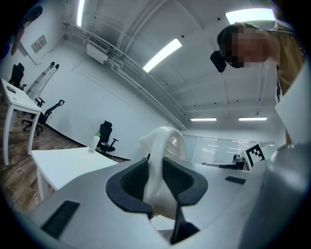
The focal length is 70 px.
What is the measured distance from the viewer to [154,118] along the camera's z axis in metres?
3.59

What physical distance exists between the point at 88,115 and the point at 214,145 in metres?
5.53

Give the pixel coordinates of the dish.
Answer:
[164,151]

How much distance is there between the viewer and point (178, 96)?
362.5 cm

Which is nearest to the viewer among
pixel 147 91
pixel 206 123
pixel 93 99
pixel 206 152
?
pixel 93 99

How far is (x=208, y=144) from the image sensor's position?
3.34 metres

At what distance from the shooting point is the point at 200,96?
3.00 meters

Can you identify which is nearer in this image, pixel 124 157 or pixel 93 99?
pixel 93 99

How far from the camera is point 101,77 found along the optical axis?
2000 mm

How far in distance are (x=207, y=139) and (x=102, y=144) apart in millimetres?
4771

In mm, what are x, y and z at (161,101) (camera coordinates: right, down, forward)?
(313, -1100, 3621)

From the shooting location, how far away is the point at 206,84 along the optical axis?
226.4 cm

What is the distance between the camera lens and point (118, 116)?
8.217 ft

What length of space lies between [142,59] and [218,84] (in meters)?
2.95

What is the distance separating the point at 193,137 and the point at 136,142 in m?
3.32

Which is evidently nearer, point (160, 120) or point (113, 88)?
point (113, 88)

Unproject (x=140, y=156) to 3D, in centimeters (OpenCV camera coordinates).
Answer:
(-64.9, 154.5, 313.7)

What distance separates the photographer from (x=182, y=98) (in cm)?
368.4
